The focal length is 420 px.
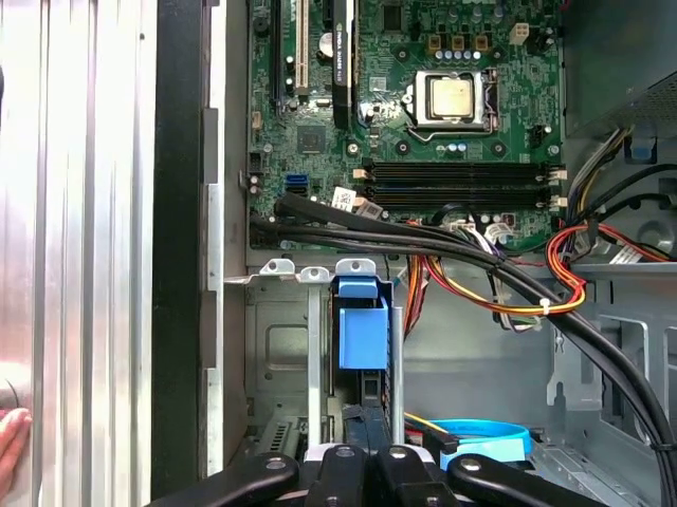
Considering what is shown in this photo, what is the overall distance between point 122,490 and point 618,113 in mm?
470

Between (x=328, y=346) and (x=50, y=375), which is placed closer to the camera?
(x=328, y=346)

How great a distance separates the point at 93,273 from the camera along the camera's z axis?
0.34 m

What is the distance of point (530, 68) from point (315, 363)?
29.5cm

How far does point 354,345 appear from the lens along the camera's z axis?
181 millimetres

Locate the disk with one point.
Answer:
[362,348]

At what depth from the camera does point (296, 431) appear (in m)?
0.30

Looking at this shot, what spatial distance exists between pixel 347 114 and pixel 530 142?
155mm

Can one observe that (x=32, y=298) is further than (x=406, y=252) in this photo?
Yes

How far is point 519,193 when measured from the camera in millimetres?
321

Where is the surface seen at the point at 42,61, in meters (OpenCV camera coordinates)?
(-0.246, -0.164, 0.344)

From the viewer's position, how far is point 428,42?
0.33 meters

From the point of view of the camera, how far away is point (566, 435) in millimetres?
322

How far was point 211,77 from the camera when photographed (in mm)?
175

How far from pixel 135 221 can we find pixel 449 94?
27.2 centimetres

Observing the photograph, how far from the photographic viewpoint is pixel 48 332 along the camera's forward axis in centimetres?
33.5

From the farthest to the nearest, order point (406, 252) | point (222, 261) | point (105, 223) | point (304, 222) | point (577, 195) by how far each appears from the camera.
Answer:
point (105, 223)
point (577, 195)
point (304, 222)
point (406, 252)
point (222, 261)

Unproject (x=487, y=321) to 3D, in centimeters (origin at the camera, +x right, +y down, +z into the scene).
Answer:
(12.1, 5.1, 34.0)
